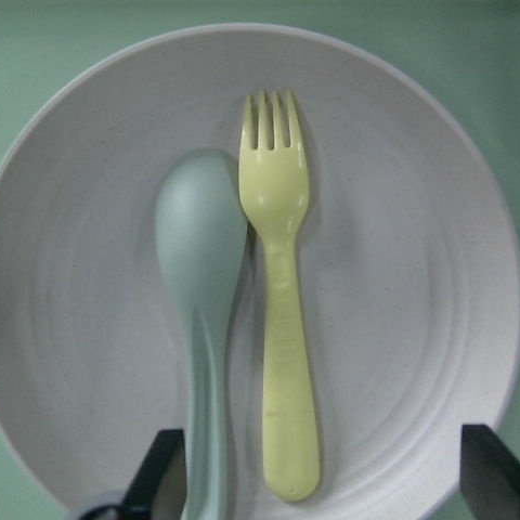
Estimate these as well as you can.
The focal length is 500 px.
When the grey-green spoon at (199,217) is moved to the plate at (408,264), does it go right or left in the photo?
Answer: right
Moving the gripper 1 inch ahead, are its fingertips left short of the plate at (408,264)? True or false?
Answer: True
